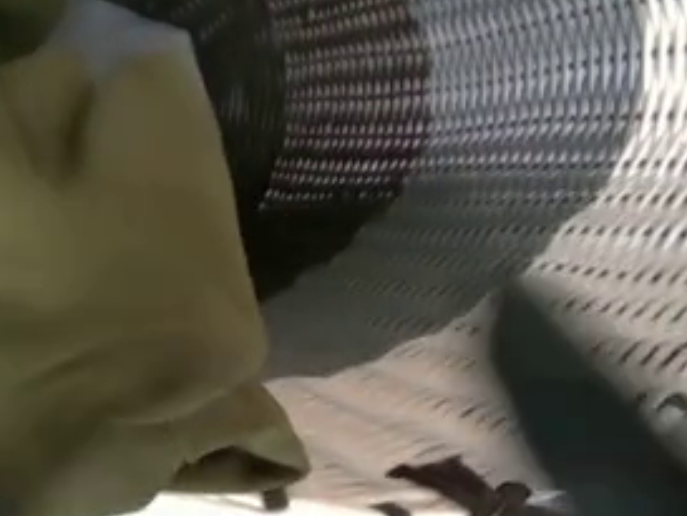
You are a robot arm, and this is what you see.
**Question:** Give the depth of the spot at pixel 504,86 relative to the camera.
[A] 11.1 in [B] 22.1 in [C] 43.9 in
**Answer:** B

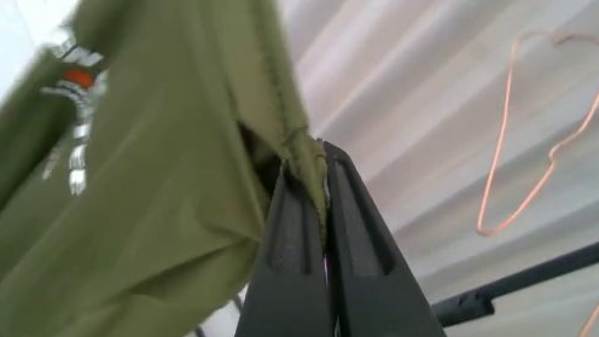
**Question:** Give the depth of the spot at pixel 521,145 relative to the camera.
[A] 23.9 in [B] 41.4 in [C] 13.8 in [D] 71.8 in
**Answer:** B

